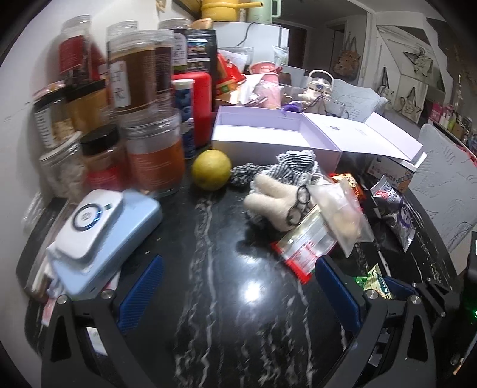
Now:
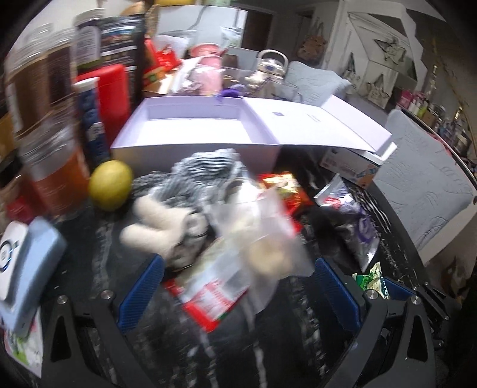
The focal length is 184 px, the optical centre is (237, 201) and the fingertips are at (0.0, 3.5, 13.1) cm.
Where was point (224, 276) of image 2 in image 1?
[316, 239]
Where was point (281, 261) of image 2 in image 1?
[355, 229]
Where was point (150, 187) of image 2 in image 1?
[249, 174]
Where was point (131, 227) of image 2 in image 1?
[251, 195]
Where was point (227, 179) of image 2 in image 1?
[311, 172]
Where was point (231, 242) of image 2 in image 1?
[319, 215]
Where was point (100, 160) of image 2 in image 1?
[189, 152]
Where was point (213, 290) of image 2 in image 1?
[309, 249]
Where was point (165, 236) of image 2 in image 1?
[283, 201]
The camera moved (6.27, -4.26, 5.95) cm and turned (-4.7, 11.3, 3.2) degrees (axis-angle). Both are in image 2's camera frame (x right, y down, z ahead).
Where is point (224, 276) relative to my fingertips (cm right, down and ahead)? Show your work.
In image 1: (316, 239)
Lens distortion: small
With the camera's turn undone = (316, 239) rotated by (4.7, -11.3, -3.2) degrees = (277, 218)
Shift in y = 218 − 276 = -58 px
Pixels from centre = 218 − 201 = 17 px
Depth = (focal length × move down − pixels from centre × move ahead) / shift = (184 × (-4.26) − 17 × 5.95) / (-58) = (-783.84 − 101.15) / (-58) = -884.99 / (-58) = 15.3 cm
Right of the camera ≈ -1.1 cm
Down from the camera ≈ 6.6 cm
From the fingertips = (right, down, depth) − fingertips = (-1.1, 6.6, 15.3) − (0.0, 3.5, 13.1) = (-1.1, 3.1, 2.2) cm
Between the fingers? no
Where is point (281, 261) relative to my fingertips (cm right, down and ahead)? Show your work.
In image 1: (355, 229)
Lens distortion: significant, but it mostly cancels in the depth
With the camera's turn undone = (355, 229) rotated by (4.7, -11.3, -3.2) degrees = (309, 207)
Shift in y = 207 − 261 = -54 px
Pixels from centre = 207 − 201 = 6 px
Depth = (focal length × move down − pixels from centre × move ahead) / shift = (184 × (-4.26) − 6 × 5.95) / (-54) = (-783.84 − 35.7) / (-54) = -819.54 / (-54) = 15.2 cm
Right of the camera ≈ 3.9 cm
Down from the camera ≈ 5.3 cm
From the fingertips = (right, down, depth) − fingertips = (3.9, 5.3, 15.2) − (0.0, 3.5, 13.1) = (3.9, 1.8, 2.1) cm
Between the fingers? no
